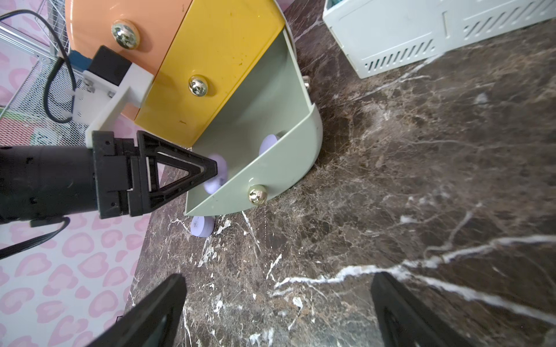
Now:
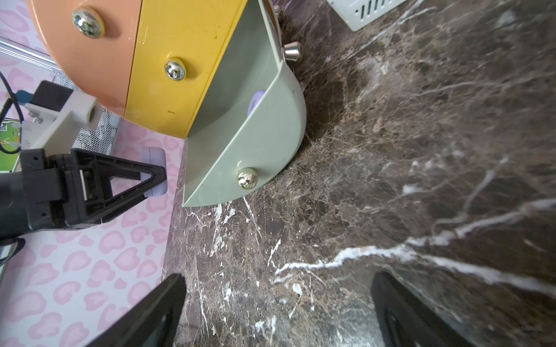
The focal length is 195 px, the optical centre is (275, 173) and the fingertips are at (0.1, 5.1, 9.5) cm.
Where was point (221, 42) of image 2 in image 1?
[244, 68]
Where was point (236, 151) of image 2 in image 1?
[254, 170]
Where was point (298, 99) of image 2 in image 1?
[319, 134]
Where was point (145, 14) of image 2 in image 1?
[180, 35]
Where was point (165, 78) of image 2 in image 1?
[187, 92]
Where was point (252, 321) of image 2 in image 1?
[246, 333]
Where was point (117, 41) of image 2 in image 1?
[147, 54]
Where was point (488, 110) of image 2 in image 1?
[468, 165]
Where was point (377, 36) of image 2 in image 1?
[381, 87]
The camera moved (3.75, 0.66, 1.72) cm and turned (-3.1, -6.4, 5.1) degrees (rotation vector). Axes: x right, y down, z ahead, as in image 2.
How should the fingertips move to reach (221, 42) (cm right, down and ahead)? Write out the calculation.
Match in image 1: (244, 68)
Lens distortion: small
Corrected for the turn = (244, 68) rotated by (3.1, 6.4, -5.1) degrees = (256, 58)
Parallax in x = 256 - 221 = 35 px
Pixels from centre = 256 - 275 = -19 px
Depth = (focal length * move right - pixels from centre * move ahead) / parallax = (195 * 3.75 - (-19) * 1.72) / 35 = (731.25 - (-32.68)) / 35 = 763.93 / 35 = 21.8 cm
Right of the camera ~ -6.1 cm
Down from the camera ~ -13.8 cm
From the fingertips = (right, down, depth) - fingertips = (-6.1, -13.8, 21.8) - (0.1, 5.1, 9.5) = (-6.2, -18.9, 12.3) cm
Would the fingertips close on that exact spot? no
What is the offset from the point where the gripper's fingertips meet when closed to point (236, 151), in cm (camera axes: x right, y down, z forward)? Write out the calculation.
Match in image 1: (254, 170)
Lens distortion: small
Corrected for the turn = (254, 170) rotated by (3.1, 6.4, -5.1) degrees = (275, 160)
Parallax in x = 275 - 236 = 39 px
Pixels from centre = 275 - 275 = 0 px
Depth = (focal length * move right - pixels from centre * move ahead) / parallax = (195 * 3.75 - 0 * 1.72) / 39 = (731.25 - 0) / 39 = 731.25 / 39 = 18.8 cm
Right of the camera = (x - centre x) * depth / focal length = (236 - 275) * 18.8 / 195 = -3.8 cm
Down from the camera = (y - centre y) * depth / focal length = (151 - 173) * 18.8 / 195 = -2.1 cm
From the fingertips = (right, down, depth) - fingertips = (-3.8, -2.1, 18.8) - (0.1, 5.1, 9.5) = (-3.9, -7.2, 9.3) cm
Would the fingertips close on that exact spot? no
